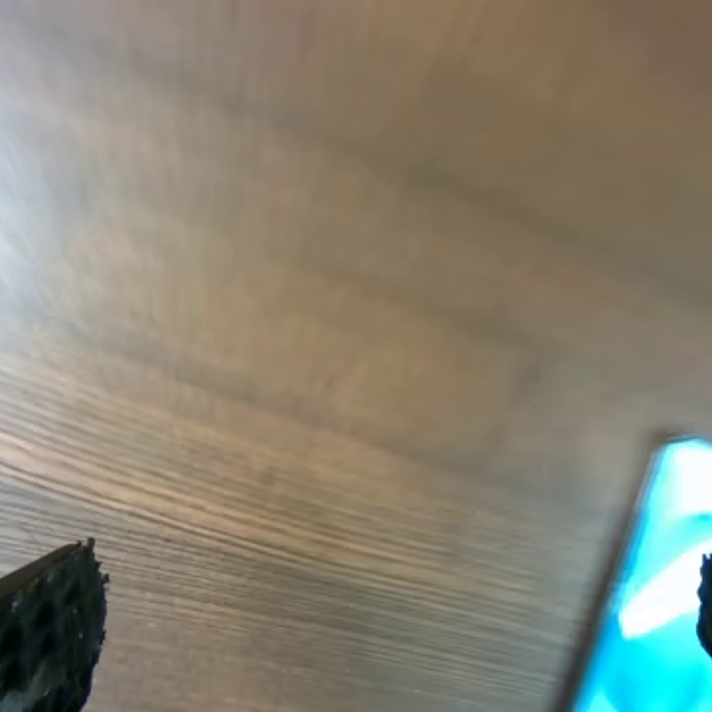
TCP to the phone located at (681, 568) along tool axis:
0.140 m
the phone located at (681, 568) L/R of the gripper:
Right
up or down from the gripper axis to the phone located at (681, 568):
Down
